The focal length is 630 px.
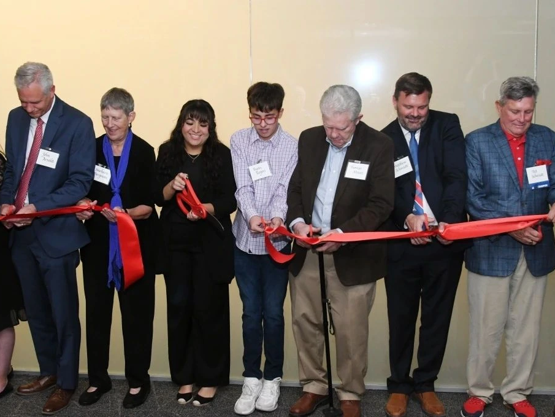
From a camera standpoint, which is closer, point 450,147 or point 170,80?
point 450,147

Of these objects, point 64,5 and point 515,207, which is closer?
point 515,207

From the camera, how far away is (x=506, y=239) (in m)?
3.40

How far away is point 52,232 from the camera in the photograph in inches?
142

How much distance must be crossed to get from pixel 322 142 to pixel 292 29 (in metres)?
1.31

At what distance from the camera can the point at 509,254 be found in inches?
133

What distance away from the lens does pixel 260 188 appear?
3.49 m

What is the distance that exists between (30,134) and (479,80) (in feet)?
9.51

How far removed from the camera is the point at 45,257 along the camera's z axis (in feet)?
11.9

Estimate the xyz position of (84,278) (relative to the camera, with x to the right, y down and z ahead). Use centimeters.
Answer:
(-115, 42, 373)

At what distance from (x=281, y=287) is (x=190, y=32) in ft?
6.54

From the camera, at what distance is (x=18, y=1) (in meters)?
4.57

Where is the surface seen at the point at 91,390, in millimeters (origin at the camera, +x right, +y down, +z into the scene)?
(-1137, 1107, 3826)

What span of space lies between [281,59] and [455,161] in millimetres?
1571

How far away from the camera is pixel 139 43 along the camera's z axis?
450 centimetres

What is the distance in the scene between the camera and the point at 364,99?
4391mm

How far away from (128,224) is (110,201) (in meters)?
0.21

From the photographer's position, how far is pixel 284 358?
443 centimetres

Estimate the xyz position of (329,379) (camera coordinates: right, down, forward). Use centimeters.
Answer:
(28, 93, 343)

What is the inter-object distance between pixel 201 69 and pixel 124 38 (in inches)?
23.6

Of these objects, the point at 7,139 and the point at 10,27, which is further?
the point at 10,27
